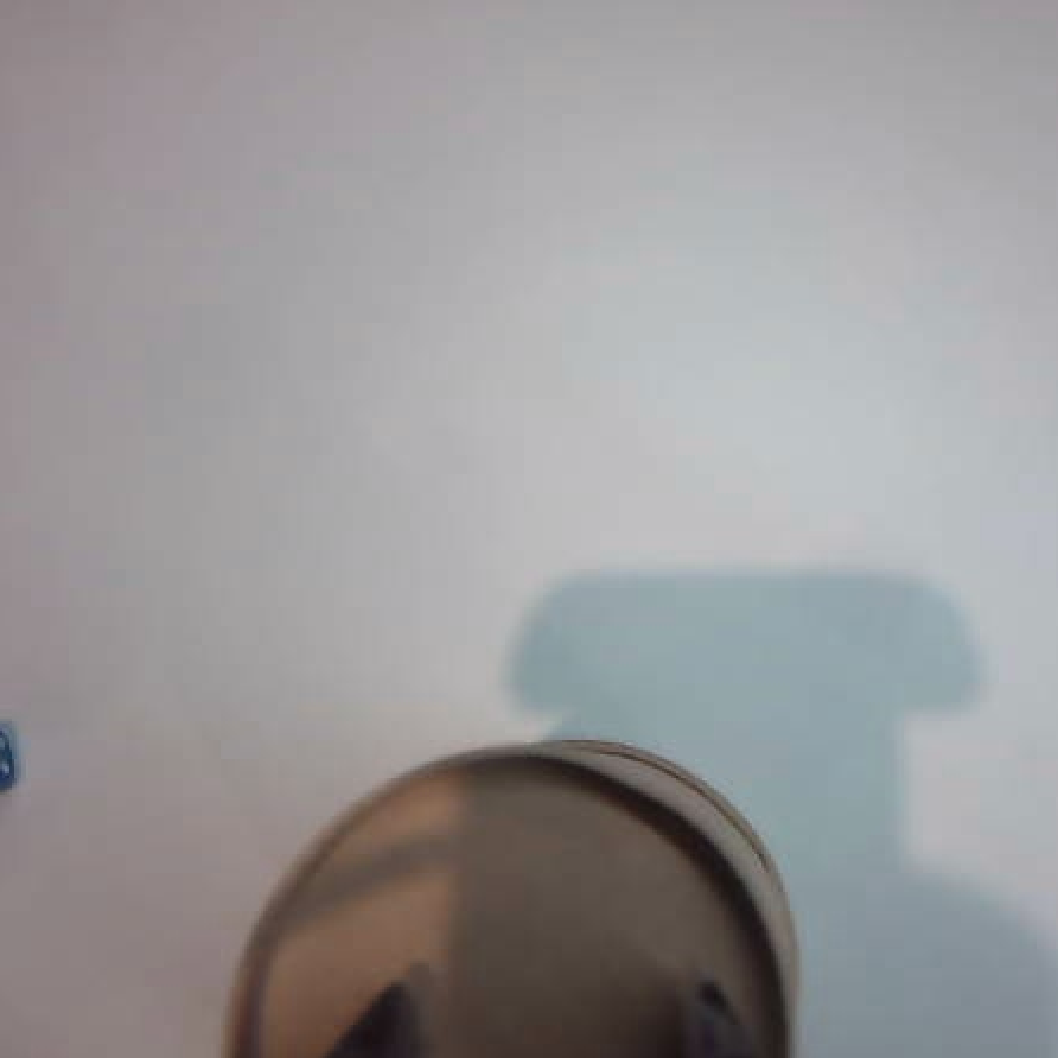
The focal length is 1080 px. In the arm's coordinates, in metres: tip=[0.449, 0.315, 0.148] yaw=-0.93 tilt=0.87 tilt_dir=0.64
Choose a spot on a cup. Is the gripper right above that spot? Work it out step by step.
Cup: at (568, 950)
Where the gripper would land: (557, 981)
Error right in the picture ~ 0.001 m
Error up in the picture ~ 0.003 m
Picture right, in the arm's axes = (cos(yaw), sin(yaw)) = (cos(-0.93), sin(-0.93)) = (0.598, -0.802)
Picture up, in the arm's axes = (-sin(yaw), cos(yaw)) = (0.802, 0.598)
Move = error right * picture right + error up * picture up = 0.001 * (0.598, -0.802) + 0.003 * (0.802, 0.598) = (0.003, 0.001) m
Goal = tip + move = (0.449, 0.315) + (0.003, 0.001) = (0.452, 0.316) m
Length of the move = sqrt(0.003**2 + 0.001**2) = 0.003 m
Lined up (within 0.02 m)? 0.003 < 0.02, so yes
